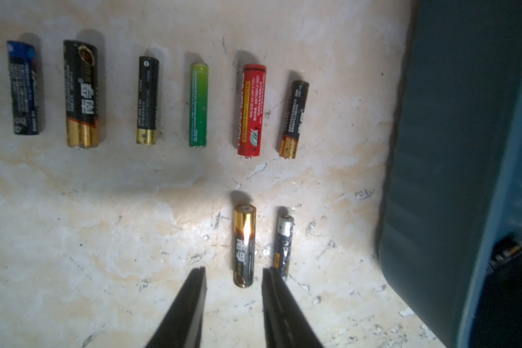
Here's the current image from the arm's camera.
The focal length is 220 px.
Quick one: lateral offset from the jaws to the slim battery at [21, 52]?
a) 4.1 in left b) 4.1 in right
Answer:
a)
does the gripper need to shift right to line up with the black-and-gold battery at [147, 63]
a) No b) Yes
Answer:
a)
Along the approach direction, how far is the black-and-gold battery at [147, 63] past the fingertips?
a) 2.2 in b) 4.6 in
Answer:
a)
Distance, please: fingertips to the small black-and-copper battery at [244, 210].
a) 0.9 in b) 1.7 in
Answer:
b)
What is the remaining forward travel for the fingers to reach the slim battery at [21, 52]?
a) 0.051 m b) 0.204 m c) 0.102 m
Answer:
a)
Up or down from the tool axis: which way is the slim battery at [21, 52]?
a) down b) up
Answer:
b)
